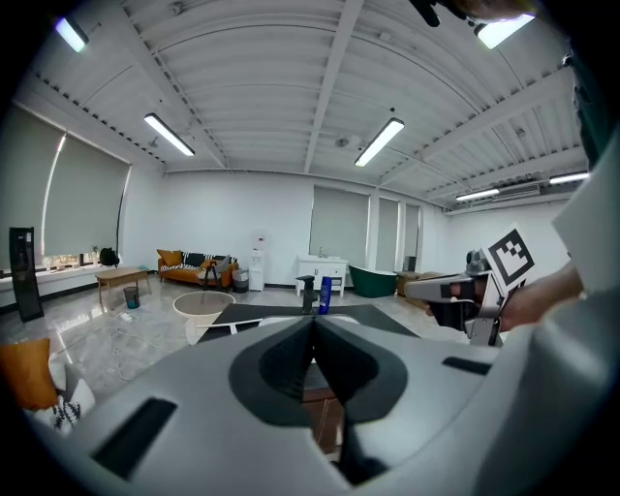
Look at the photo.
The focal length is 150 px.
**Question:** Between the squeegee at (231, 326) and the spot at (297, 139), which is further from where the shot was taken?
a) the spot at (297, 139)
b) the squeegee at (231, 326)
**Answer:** a

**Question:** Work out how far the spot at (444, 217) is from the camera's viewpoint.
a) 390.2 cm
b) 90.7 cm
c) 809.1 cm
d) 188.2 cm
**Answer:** a

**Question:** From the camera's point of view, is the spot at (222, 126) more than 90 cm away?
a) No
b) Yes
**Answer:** b

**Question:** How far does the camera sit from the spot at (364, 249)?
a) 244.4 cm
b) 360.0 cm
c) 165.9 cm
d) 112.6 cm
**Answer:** b

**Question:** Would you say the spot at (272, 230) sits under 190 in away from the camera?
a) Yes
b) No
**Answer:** a

